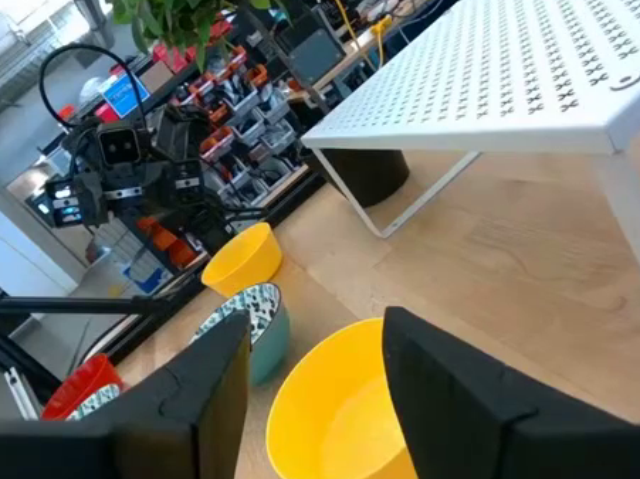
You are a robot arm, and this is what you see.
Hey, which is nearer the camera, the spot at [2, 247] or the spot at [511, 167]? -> Looking at the spot at [2, 247] and the spot at [511, 167], what sits nearer the lens is the spot at [511, 167].
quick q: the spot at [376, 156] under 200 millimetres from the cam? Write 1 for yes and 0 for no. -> 0
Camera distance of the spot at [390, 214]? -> The distance from the camera to the spot at [390, 214] is 528 millimetres.
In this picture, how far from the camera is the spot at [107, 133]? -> The camera is separated from the spot at [107, 133] by 510 millimetres.
